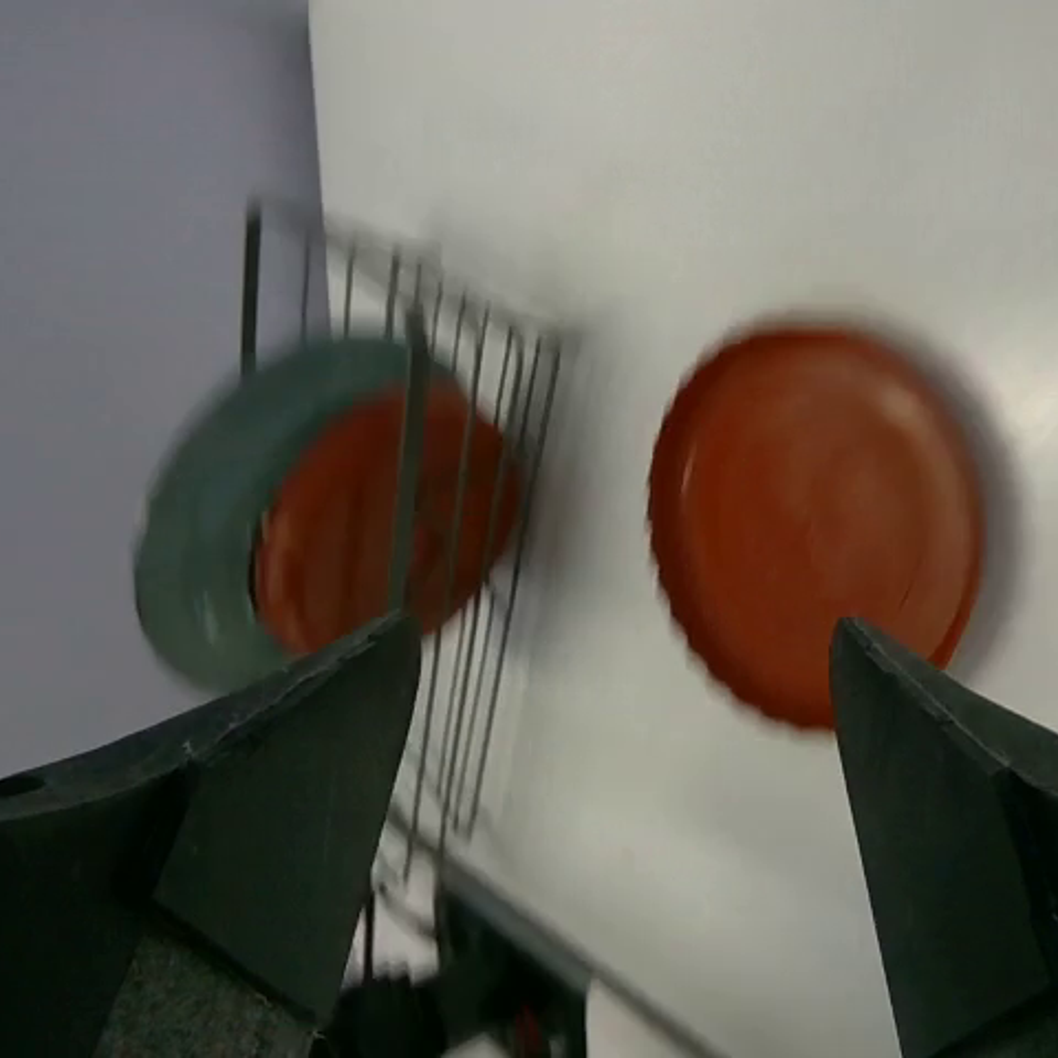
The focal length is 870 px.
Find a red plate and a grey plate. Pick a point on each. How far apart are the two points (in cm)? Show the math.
Red plate: at (814, 483), depth ≈ 36.4 cm
Grey plate: at (217, 486), depth ≈ 38.8 cm
Gap across the image ≈ 26.5 cm
Depth gap = 38.8 - 36.4 = 2.4 cm
Total distance = √(gap across the image² + depth gap²) = √(26.5² + 2.4²) = 26.6 cm
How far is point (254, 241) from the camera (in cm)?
73.3
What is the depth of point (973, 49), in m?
0.29
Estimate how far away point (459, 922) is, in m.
0.66
